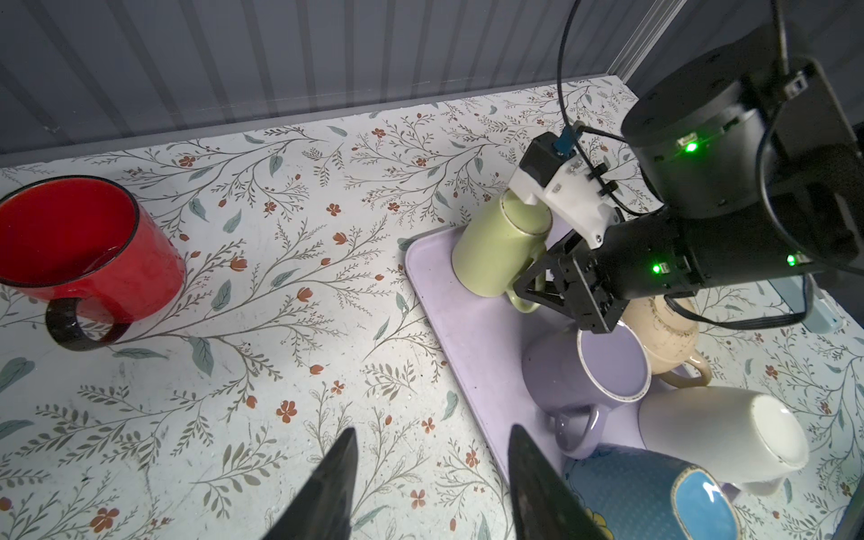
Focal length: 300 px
Query: In a Ken Burns effect going from the pale green mug at pixel (495, 248) to the red mug at pixel (89, 252), does the view drift left or right?
Result: left
Query: Sweeping the pale green mug at pixel (495, 248) closer to the red mug at pixel (89, 252): fingers go on which side of the pale green mug at pixel (495, 248), right or left, in the camera view?
Result: right
